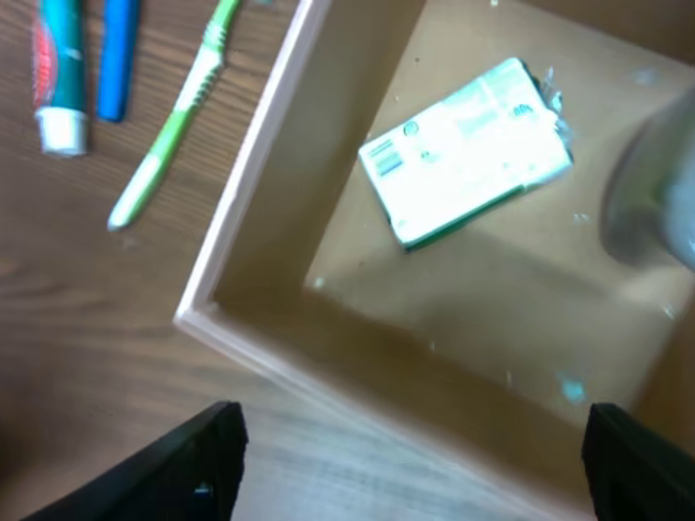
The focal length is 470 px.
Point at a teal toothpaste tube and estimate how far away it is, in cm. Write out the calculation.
Pixel: (58, 64)
Edge pixels: (33, 78), (84, 77)
Size in the image = √((84 − 33)² + (78 − 77)²) = 51 px
Actual size ≈ 2.8 cm
Distance from the camera = focal length × actual size ÷ size in the image = 470 × 2.8 ÷ 51 = 25.8 cm
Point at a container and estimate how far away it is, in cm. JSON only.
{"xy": [461, 340], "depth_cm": 24.6}
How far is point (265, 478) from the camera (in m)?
0.270
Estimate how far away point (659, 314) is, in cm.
22.8
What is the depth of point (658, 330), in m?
0.228
